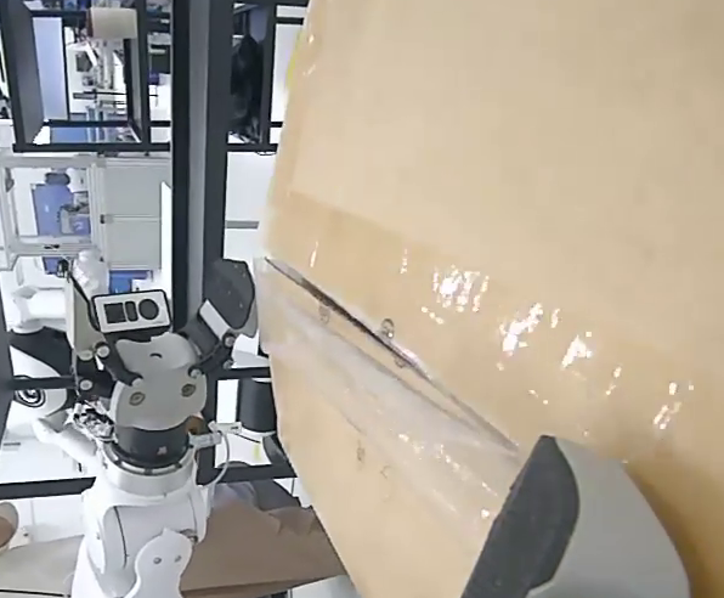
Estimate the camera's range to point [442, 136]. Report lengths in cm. Looks like 16.9 centimeters.
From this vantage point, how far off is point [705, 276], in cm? Estimated at 9.5 centimeters.
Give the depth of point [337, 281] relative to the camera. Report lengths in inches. Depth: 8.8 inches.
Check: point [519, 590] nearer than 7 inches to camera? Yes.
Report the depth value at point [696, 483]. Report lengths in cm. 9.0 centimeters or so.
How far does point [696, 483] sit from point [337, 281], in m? About 0.149 meters, straight-line.
